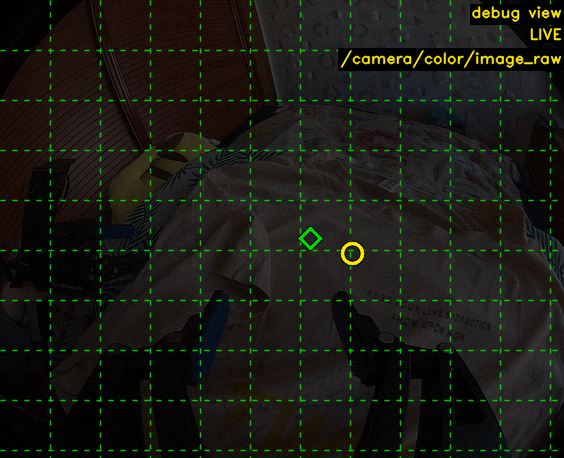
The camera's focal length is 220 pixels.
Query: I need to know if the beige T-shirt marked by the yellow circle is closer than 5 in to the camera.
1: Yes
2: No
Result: 2
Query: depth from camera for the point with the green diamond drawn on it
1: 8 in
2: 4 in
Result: 1
